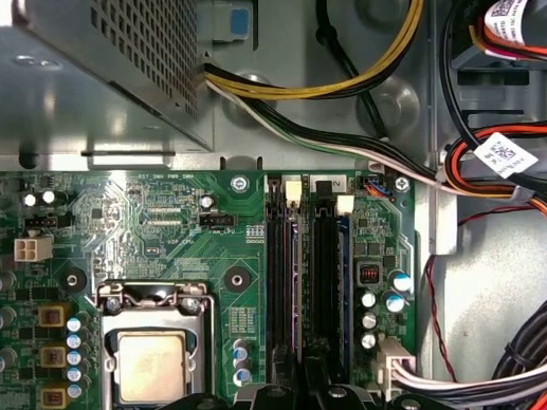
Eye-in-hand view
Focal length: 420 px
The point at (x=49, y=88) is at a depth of 3.0 in.
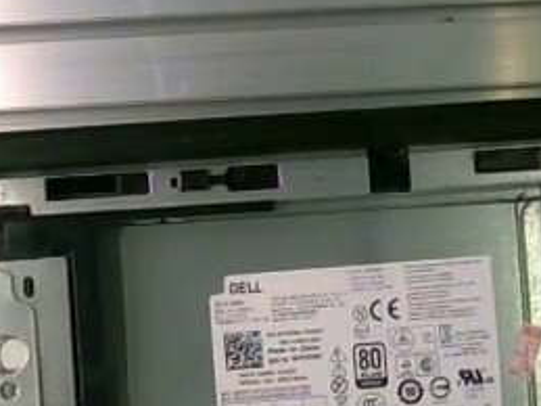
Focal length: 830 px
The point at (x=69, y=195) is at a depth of 8.3 in.
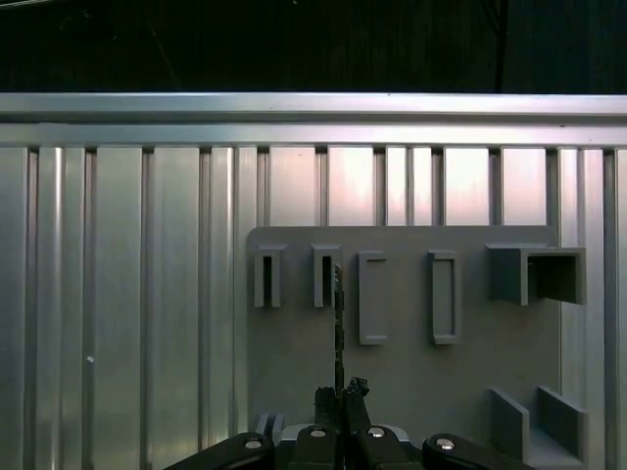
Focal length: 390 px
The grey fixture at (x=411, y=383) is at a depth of 10.0 in.
